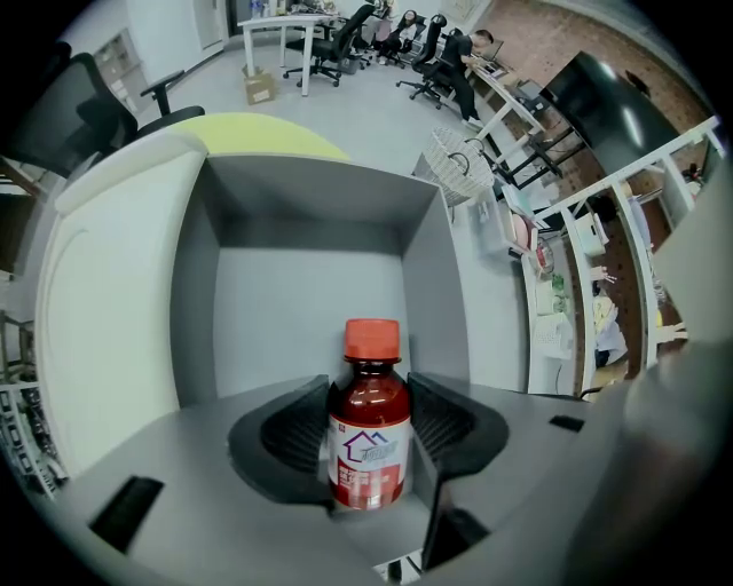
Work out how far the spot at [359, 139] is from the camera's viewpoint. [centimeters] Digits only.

107.6

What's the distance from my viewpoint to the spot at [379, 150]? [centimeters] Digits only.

110.4

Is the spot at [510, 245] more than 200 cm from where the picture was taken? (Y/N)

N.

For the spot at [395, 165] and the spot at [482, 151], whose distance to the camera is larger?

spot at [482, 151]

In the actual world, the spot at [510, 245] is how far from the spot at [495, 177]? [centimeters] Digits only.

58.6

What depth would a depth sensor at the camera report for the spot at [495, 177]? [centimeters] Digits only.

95.0

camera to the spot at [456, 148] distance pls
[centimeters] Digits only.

79.5

